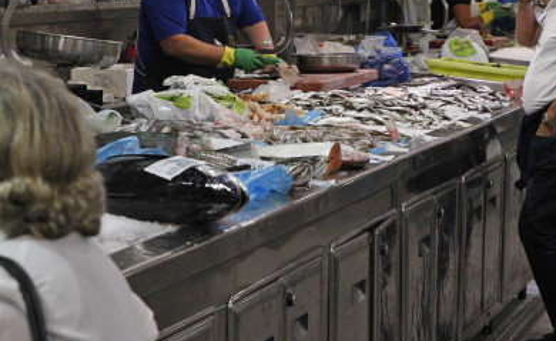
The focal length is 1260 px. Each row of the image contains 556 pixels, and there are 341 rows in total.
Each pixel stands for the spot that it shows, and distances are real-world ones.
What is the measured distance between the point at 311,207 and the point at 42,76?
1.98 m

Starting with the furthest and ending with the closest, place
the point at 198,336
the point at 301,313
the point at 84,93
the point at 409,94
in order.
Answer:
the point at 409,94 > the point at 84,93 > the point at 301,313 > the point at 198,336

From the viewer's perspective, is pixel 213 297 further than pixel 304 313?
No

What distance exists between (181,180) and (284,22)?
532 cm

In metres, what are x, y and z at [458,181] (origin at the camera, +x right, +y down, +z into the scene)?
(0.70, 0.04, 4.94)

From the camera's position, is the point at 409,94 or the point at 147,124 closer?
the point at 147,124

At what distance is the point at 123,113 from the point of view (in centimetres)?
476

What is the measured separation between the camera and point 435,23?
33.6 ft

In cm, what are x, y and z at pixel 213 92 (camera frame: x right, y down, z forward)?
(-24, -29, 463)

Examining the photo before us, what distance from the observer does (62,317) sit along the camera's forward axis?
56.1 inches

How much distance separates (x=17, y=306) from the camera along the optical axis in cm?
139

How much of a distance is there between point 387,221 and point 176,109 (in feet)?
2.67

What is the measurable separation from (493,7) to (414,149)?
6.43 meters

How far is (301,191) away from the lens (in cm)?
353

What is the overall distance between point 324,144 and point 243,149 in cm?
27

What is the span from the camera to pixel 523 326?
19.9 ft

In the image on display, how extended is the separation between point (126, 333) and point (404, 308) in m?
2.94

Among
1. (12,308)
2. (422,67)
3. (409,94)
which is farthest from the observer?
(422,67)

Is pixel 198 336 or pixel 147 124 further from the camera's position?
pixel 147 124

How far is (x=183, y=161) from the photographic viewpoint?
3.12 meters

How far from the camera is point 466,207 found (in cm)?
509

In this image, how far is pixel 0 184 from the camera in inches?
56.7

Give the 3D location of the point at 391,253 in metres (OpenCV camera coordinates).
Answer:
(0.37, 0.27, 4.22)
